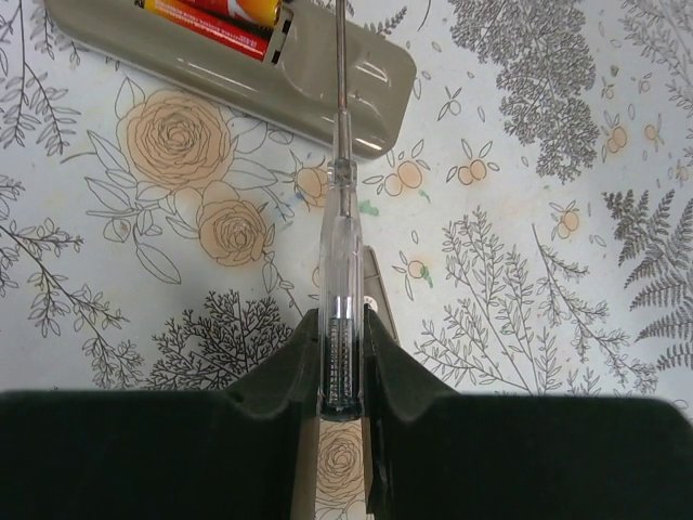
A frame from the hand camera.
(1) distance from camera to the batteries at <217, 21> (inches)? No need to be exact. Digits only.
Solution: 6
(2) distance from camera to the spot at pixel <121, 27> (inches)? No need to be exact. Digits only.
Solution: 5
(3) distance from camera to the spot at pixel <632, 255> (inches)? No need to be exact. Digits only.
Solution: 9
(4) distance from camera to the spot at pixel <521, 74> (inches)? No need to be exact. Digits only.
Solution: 8
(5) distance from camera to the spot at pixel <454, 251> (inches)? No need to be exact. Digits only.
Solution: 8
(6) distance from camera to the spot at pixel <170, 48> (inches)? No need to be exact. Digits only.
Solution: 6
